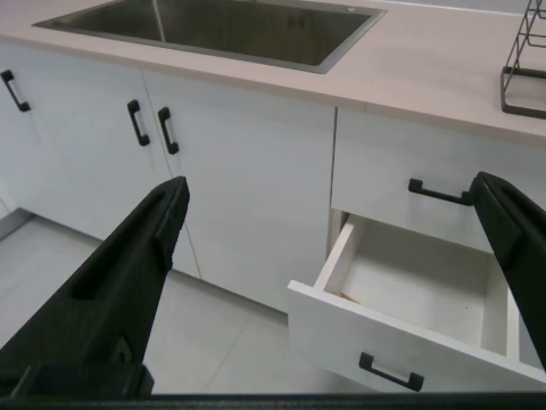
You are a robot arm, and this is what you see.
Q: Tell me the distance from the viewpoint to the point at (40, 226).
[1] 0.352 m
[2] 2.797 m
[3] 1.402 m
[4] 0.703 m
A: [3]
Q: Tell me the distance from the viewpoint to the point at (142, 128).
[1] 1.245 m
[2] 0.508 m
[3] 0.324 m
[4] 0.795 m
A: [4]
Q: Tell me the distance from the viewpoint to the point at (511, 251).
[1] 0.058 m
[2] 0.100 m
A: [2]
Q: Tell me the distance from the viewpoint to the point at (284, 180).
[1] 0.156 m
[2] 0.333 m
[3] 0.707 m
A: [3]
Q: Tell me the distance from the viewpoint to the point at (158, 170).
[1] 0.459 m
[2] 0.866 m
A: [2]
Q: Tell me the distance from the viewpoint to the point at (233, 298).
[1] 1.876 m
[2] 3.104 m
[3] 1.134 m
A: [3]
